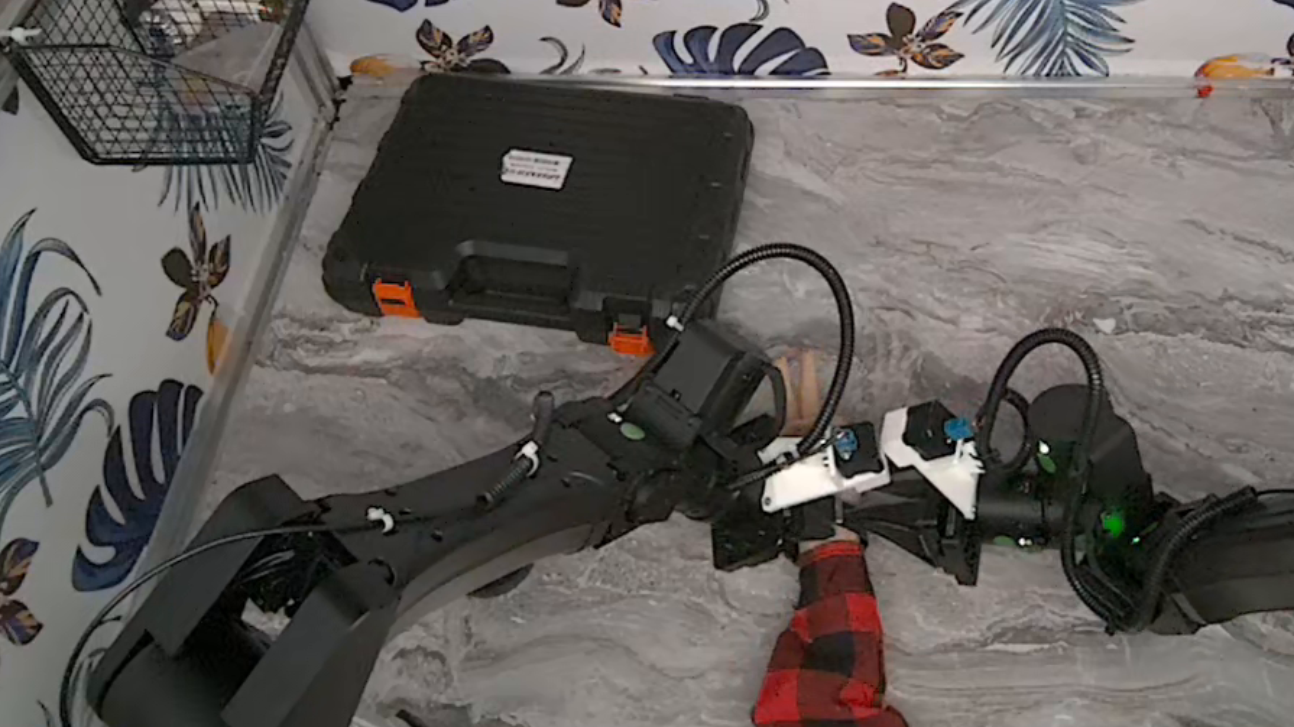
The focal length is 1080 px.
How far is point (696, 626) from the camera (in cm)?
86.2
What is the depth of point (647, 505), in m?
0.644
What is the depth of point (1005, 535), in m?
0.776
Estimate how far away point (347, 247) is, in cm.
100.7
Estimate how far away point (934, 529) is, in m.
0.795
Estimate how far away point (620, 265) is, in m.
0.998
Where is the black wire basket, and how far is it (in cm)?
(156, 2), 84.4 cm
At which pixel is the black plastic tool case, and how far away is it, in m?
(579, 201), 1.067 m
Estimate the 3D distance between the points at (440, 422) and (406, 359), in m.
0.077
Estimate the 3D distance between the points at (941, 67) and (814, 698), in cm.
74.0
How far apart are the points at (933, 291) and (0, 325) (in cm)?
76.7
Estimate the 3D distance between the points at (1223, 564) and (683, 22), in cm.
81.4
